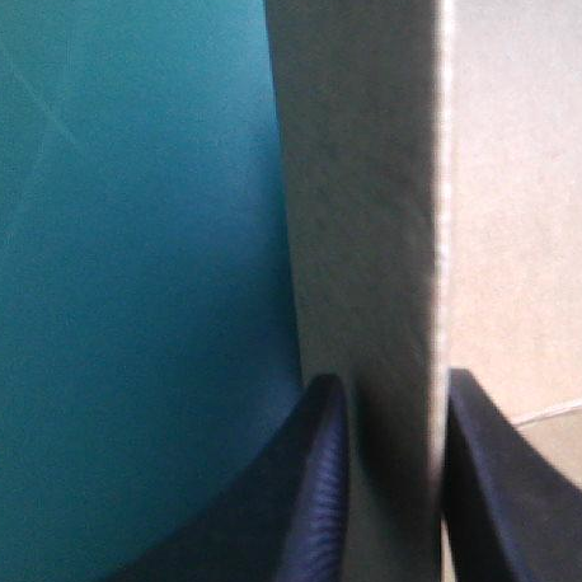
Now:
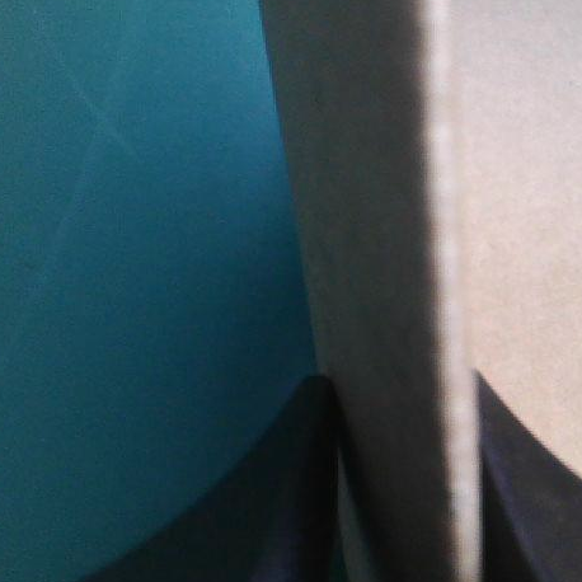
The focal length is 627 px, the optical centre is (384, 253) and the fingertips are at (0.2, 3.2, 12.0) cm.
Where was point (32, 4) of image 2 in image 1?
out of view
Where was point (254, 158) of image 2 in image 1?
[224, 152]
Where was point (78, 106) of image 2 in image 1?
[27, 105]
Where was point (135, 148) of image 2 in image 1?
[88, 145]
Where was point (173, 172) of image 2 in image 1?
[130, 168]
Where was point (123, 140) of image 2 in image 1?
[76, 138]
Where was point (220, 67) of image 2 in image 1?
[183, 64]
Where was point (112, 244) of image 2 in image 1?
[67, 240]
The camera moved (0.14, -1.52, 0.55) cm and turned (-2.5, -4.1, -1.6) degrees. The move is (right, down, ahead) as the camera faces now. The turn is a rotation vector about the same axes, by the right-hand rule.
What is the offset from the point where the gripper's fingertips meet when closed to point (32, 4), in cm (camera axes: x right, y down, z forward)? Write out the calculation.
Match in image 1: out of view, so can't triangulate
Depth ≈ 25.3 cm
Right of the camera ≈ -14.0 cm
Down from the camera ≈ -9.9 cm
From the fingertips = (right, down, depth) - fingertips = (-14.0, -9.9, 25.3) - (0.2, 3.2, 12.0) = (-14.2, -13.1, 13.3) cm
Would the fingertips close on that exact spot? no
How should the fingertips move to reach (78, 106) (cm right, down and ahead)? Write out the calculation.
Match in image 1: (27, 105)
Lens distortion: small
Corrected for the turn = (27, 105) rotated by (2.5, 4.1, 1.6) degrees = (85, 73)
Disparity in y = 73 - 106 = -33 px
Pixels from centre = 73 - 253 = -180 px
Depth = (focal length · move down - pixels from centre · move ahead) / disparity = (627 · (-1.52) - (-180) · 0.55) / (-33) = (-953.04 - (-99)) / (-33) = -854.04 / (-33) = 25.9 cm
Right of the camera ≈ -12.5 cm
Down from the camera ≈ -6.0 cm
From the fingertips = (right, down, depth) - fingertips = (-12.5, -6.0, 25.9) - (0.2, 3.2, 12.0) = (-12.7, -9.2, 13.9) cm
Would the fingertips close on that exact spot? no
